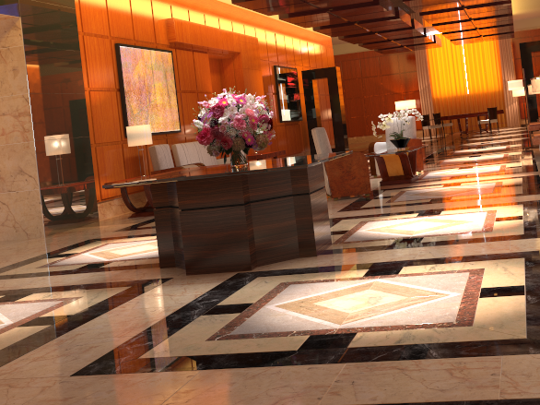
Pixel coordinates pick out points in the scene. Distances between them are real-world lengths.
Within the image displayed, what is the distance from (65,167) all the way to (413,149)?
4736mm

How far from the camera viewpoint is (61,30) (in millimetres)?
11101

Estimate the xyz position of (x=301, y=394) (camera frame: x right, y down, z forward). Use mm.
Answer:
(127, 732, 3234)

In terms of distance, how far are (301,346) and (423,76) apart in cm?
2975

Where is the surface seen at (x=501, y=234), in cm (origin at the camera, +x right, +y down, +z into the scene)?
(181, 26, 630)

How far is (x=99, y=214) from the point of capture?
472 inches

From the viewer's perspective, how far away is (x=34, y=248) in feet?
30.8

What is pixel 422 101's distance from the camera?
32.6 meters

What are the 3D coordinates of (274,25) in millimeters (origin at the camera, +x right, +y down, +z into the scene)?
(95, -4564, 20850)

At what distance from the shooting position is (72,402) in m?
3.55

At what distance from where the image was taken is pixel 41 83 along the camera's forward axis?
417 inches

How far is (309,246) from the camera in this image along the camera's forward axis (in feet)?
21.0

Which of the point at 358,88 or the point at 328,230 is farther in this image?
the point at 358,88

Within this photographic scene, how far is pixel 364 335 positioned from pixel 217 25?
45.1 feet

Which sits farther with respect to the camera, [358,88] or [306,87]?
[358,88]

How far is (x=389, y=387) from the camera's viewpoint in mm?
3171

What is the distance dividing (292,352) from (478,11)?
1699cm

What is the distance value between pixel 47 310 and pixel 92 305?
0.31 metres

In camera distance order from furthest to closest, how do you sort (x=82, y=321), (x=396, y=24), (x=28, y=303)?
1. (x=396, y=24)
2. (x=28, y=303)
3. (x=82, y=321)

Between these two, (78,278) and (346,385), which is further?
(78,278)

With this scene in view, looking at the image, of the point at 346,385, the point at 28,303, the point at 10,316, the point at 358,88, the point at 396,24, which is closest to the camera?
the point at 346,385

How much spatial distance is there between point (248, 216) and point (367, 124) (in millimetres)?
27957

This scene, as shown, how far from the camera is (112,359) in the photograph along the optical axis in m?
4.15
